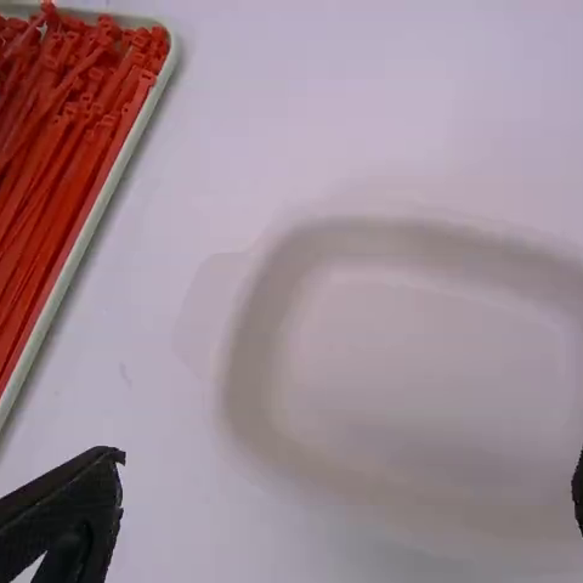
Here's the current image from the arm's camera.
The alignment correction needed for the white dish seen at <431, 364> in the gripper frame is 4.2 centimetres to the right and 6.6 centimetres down.
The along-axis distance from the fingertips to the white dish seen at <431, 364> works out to 13.7 centimetres.
